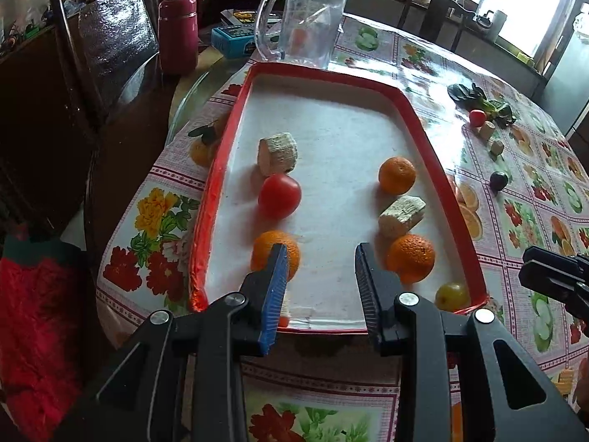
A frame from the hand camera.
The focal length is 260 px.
[INFO] gripper opening for the tomato at [279, 199]: 2.9 centimeters
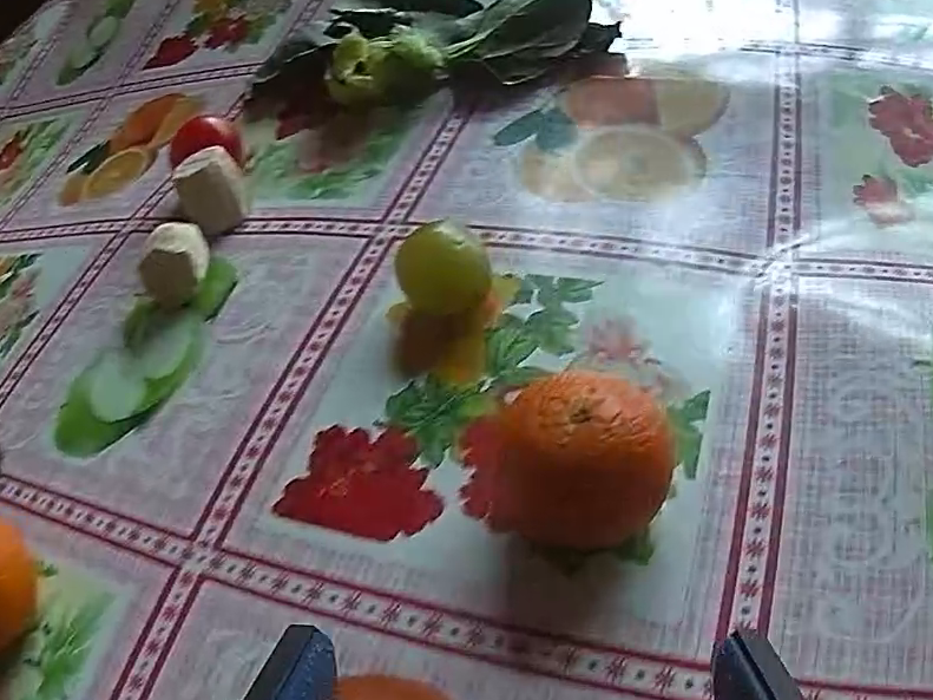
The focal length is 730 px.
[INFO] gripper opening for the orange at [584, 444]: 3.4 centimeters
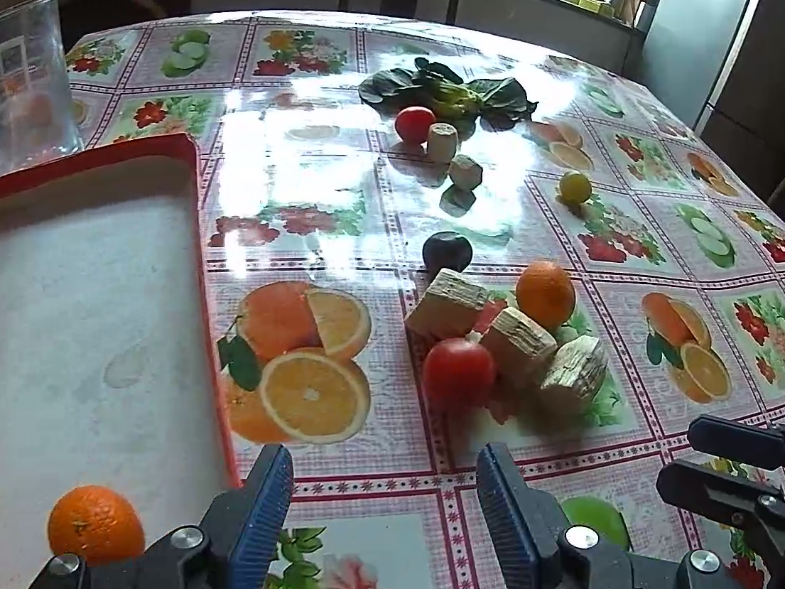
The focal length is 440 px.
[INFO] gripper opening for the red tomato at [458, 375]: 3.1 centimeters
